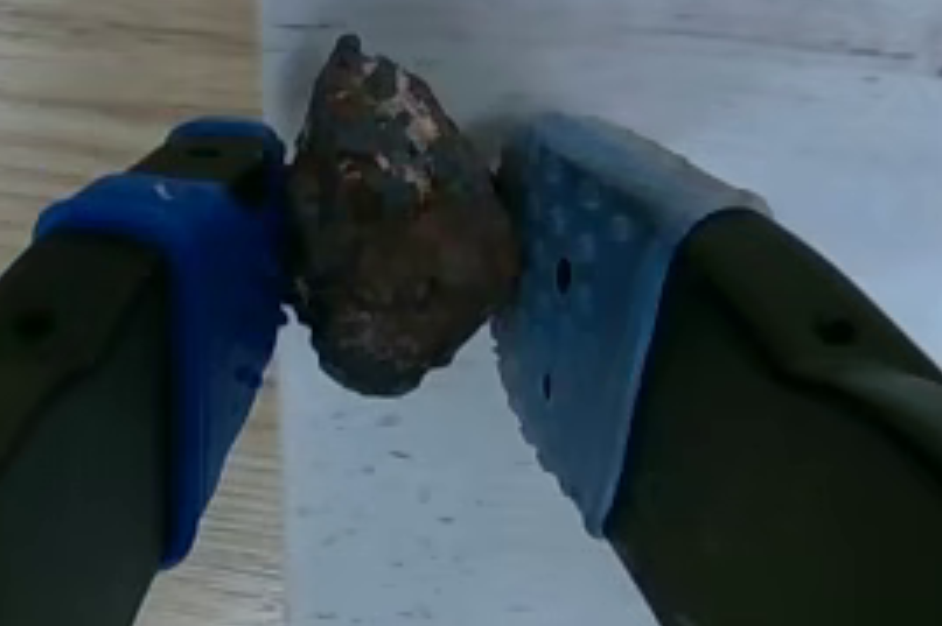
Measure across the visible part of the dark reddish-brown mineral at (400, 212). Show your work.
True size ≈ 2.0 cm
Edge pixels: (291, 220), (504, 206)
Size in pixels = √((504 − 291)² + (220 − 206)²) = 213 px
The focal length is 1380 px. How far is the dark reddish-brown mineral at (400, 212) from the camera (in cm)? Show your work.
Distance from the camera = focal length × true size / size in pixels = 1380 × 2.0 / 213 = 13.0 cm
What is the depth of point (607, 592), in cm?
13.6
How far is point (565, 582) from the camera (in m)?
0.136
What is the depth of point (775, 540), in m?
0.099
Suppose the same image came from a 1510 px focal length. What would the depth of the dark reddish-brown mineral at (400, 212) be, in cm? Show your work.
Distance from the camera = focal length × true size / size in pixels = 1510 × 2.0 / 213 = 14.2 cm
